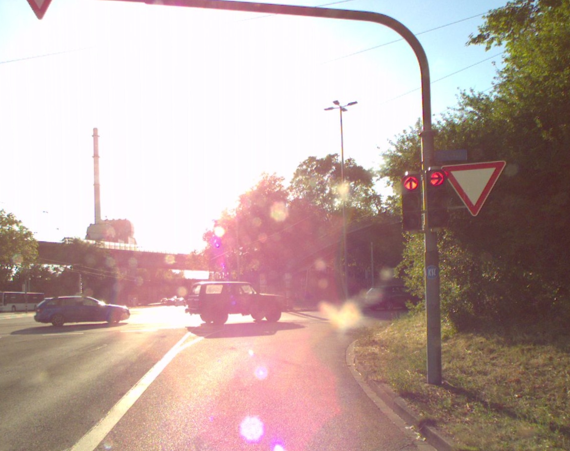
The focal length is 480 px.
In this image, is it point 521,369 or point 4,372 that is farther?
point 4,372

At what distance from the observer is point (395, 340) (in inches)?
468

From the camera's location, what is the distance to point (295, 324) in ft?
68.4

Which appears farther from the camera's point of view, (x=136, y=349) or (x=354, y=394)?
(x=136, y=349)

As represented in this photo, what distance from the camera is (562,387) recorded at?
6.09 metres

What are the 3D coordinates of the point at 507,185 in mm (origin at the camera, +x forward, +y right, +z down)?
(9020, 3766, -621)

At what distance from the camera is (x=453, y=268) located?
10733 mm

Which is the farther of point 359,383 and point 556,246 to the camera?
point 556,246

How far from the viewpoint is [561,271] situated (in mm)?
8542

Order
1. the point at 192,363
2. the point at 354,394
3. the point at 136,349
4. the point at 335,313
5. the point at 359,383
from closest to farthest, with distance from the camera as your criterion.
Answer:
the point at 354,394 → the point at 359,383 → the point at 192,363 → the point at 136,349 → the point at 335,313

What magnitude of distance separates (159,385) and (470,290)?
6.65 m

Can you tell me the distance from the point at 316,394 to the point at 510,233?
467 centimetres

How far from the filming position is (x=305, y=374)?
8597 millimetres

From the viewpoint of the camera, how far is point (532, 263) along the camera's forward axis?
910cm

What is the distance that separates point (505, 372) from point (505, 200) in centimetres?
340

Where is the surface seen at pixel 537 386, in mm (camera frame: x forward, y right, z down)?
(6385, 3193, 2069)

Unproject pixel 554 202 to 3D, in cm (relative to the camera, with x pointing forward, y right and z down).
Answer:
(820, 414, -30)

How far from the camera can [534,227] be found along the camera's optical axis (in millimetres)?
8764

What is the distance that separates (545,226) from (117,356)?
9078 millimetres

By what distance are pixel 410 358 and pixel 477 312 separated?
3.49 meters

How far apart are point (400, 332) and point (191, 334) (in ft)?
24.0

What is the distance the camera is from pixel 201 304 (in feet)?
68.9

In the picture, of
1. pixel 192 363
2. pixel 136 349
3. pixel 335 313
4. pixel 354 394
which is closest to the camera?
pixel 354 394
